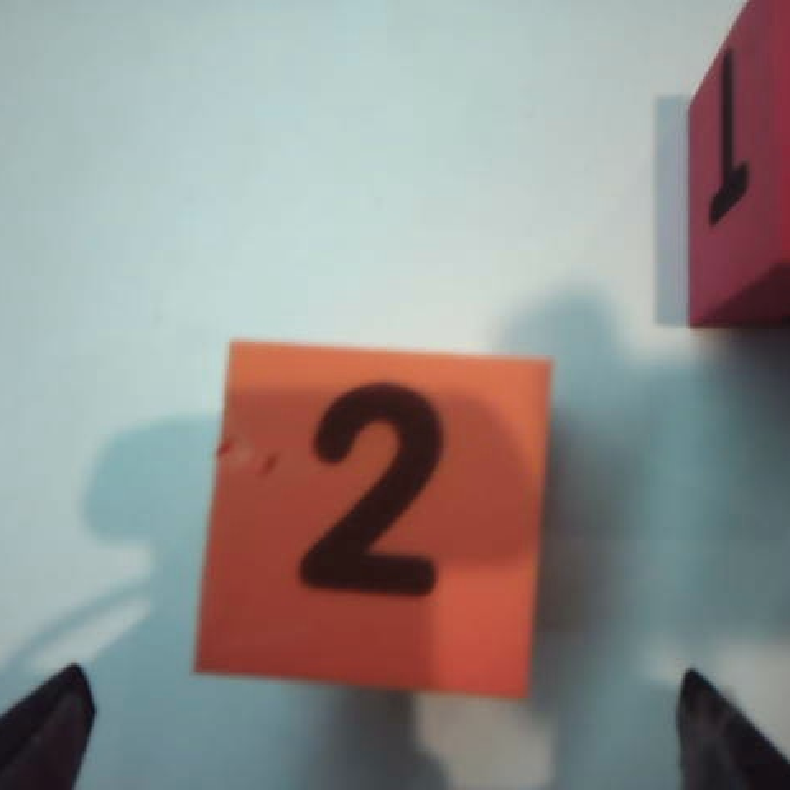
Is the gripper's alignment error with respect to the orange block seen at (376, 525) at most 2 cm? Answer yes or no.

Yes.

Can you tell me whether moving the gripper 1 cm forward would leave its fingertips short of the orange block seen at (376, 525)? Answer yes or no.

Yes.

